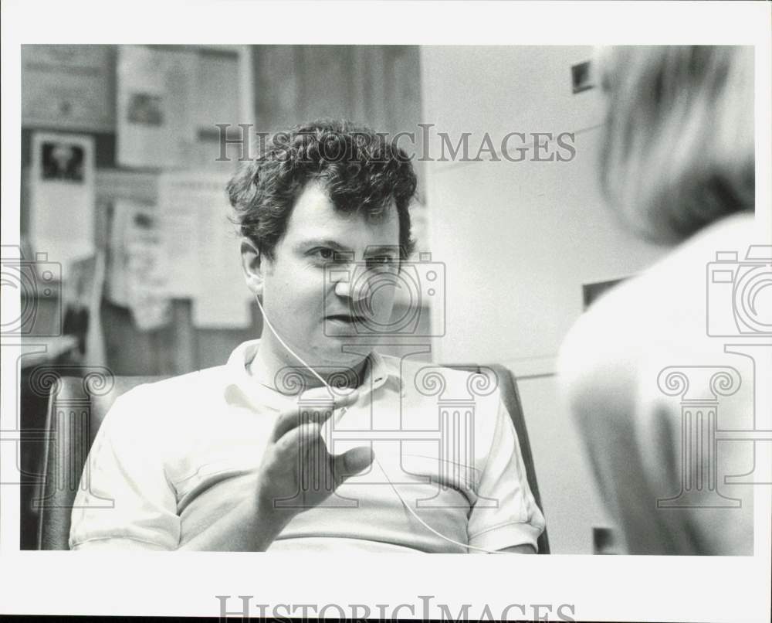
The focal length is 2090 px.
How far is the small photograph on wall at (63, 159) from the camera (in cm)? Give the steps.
Endpoints: (40, 161), (84, 161)
Real span ≈ 4.6 cm
Apparent span = 84 - 40 = 44 px
Distance = focal length * real span / apparent span = 2090 * 4.6 / 44 = 218.5 cm
